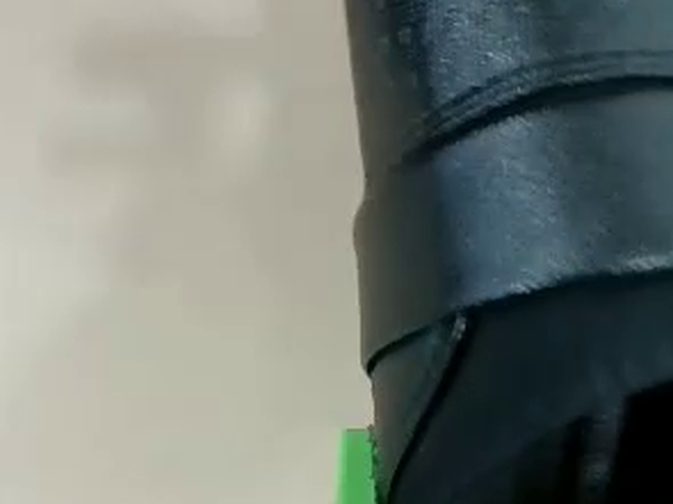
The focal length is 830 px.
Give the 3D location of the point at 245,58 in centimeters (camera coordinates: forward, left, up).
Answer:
(29.2, 3.3, 7.0)

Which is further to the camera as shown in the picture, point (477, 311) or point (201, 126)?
point (201, 126)

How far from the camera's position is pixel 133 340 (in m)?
0.31

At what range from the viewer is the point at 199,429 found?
0.32 meters

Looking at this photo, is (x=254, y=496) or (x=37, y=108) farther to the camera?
(x=254, y=496)

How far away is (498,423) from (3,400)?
0.27 metres

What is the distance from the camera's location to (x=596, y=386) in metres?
0.09

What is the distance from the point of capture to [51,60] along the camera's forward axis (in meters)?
0.29

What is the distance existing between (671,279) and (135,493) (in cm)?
28.2

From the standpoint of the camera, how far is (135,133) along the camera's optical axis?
0.967ft

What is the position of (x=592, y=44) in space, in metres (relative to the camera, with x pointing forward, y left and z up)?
(0.098, -0.032, 0.026)

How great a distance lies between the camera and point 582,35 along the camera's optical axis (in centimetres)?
9.8

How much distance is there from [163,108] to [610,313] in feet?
0.76

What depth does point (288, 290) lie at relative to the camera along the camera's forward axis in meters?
0.31

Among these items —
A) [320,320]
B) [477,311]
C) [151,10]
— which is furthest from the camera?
[320,320]

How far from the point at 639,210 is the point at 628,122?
12 millimetres

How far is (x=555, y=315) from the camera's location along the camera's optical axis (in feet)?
0.30

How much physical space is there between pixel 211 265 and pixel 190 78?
0.07 meters

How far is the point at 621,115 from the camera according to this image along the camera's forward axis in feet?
0.31

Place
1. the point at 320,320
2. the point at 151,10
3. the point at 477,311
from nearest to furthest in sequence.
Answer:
the point at 477,311
the point at 151,10
the point at 320,320

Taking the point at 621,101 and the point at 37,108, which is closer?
the point at 621,101

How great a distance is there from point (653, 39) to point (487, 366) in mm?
47

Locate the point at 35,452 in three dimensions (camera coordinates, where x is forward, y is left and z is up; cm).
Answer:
(31.8, 12.5, -8.2)
